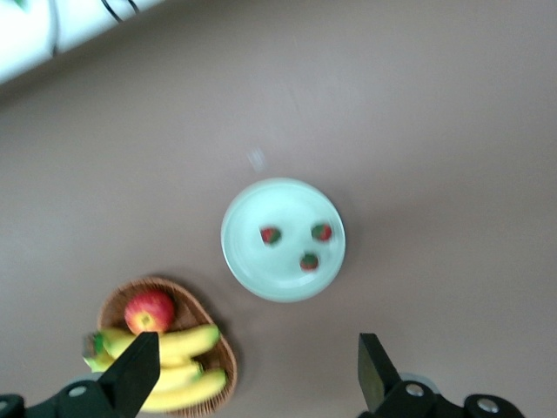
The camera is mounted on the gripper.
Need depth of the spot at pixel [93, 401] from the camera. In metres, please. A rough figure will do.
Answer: 0.10 metres.
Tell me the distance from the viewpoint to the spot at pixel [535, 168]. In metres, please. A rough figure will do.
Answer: 0.51 metres.
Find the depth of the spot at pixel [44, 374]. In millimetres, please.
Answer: 656 millimetres.
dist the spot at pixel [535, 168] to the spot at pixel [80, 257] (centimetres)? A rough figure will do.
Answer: 77 centimetres.
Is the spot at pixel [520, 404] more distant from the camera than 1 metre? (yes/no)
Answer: No.
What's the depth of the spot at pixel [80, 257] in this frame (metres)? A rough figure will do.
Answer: 0.60 metres.
